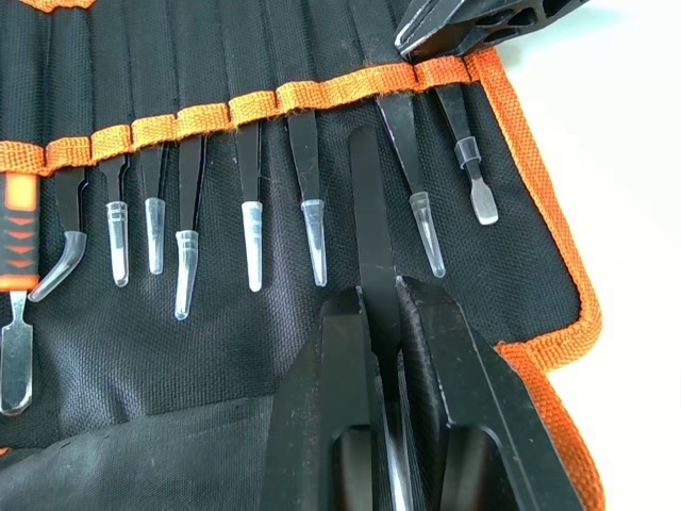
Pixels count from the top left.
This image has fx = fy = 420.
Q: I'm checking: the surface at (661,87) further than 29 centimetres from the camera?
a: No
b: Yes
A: a
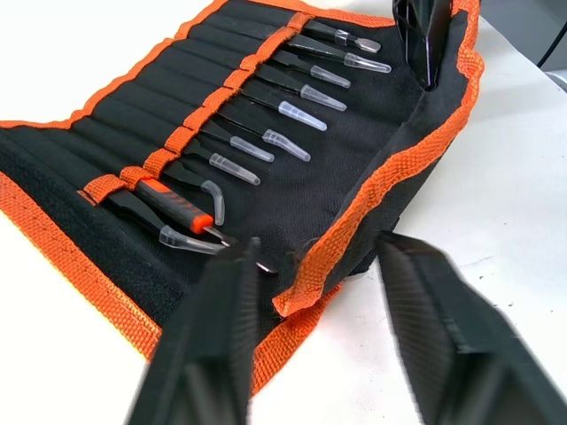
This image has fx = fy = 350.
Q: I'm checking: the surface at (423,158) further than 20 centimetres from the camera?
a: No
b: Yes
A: a
